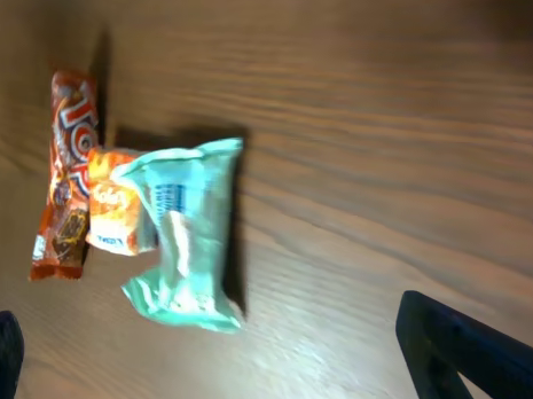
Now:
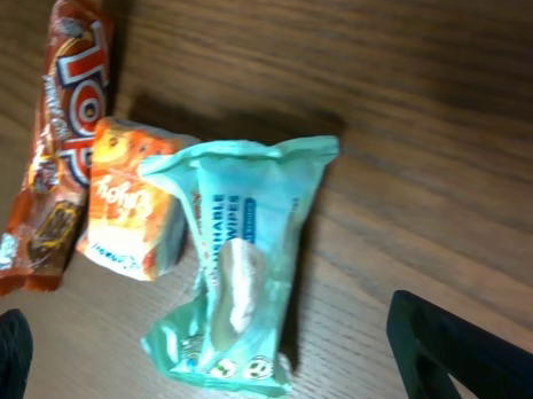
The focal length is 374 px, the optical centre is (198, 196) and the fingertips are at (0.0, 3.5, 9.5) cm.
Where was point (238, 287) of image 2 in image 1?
[180, 246]
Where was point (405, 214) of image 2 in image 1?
[293, 185]
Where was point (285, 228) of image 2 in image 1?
[204, 201]
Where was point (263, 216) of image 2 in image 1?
[189, 195]
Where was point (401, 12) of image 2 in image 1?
[269, 49]
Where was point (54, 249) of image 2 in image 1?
[72, 244]
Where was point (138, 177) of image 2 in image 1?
[114, 182]
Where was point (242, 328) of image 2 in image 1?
[187, 273]
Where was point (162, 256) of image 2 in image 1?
[141, 237]
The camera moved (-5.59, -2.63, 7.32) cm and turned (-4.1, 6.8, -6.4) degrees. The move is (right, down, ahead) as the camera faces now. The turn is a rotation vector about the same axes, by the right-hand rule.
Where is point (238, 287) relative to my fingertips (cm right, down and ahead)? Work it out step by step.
Match in image 1: (180, 246)
Lens distortion: small
With the camera's turn undone = (180, 246) rotated by (4.1, -6.8, 6.4) degrees = (131, 215)
Parallax in x = 131 - 238 = -107 px
Pixels from centre = 131 - 198 = -67 px
Depth = (focal length · move right - pixels from centre · move ahead) / parallax = (374 · (-5.59) - (-67) · 7.32) / (-107) = (-2090.66 - (-490.44)) / (-107) = -1600.22 / (-107) = 15.0 cm
Right of the camera = (x - centre x) · depth / focal length = (238 - 198) · 15.0 / 374 = 1.6 cm
Down from the camera = (y - centre y) · depth / focal length = (287 - 196) · 15.0 / 374 = 3.6 cm
Offset = (right, down, depth) - fingertips = (1.6, 3.6, 15.0) - (0.0, 3.5, 9.5) = (1.6, 0.1, 5.5) cm
If I closed now, would that point be between the fingertips? no
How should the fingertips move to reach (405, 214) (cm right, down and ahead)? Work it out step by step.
Match in image 1: (293, 185)
Lens distortion: small
With the camera's turn undone = (293, 185) rotated by (4.1, -6.8, 6.4) degrees = (249, 167)
Parallax in x = 249 - 405 = -156 px
Pixels from centre = 249 - 198 = 51 px
Depth = (focal length · move right - pixels from centre · move ahead) / parallax = (374 · (-5.59) - 51 · 7.32) / (-156) = (-2090.66 - 373.32) / (-156) = -2463.98 / (-156) = 15.8 cm
Right of the camera = (x - centre x) · depth / focal length = (405 - 198) · 15.8 / 374 = 8.7 cm
Down from the camera = (y - centre y) · depth / focal length = (214 - 196) · 15.8 / 374 = 0.8 cm
Offset = (right, down, depth) - fingertips = (8.7, 0.8, 15.8) - (0.0, 3.5, 9.5) = (8.7, -2.7, 6.3) cm
If I closed now, would that point be between the fingertips? no
